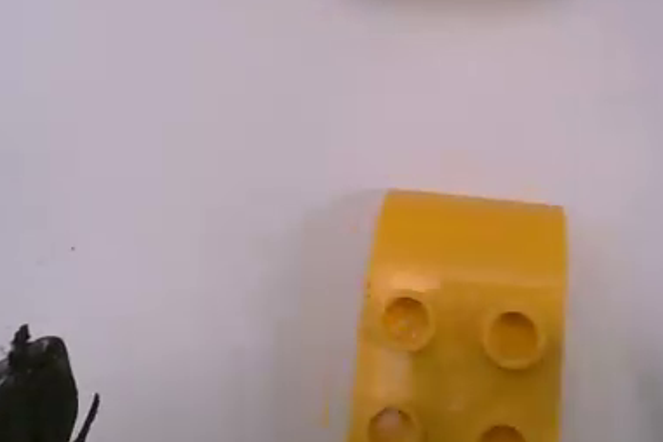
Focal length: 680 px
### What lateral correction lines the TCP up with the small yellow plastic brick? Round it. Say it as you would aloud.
One centimetre to the right

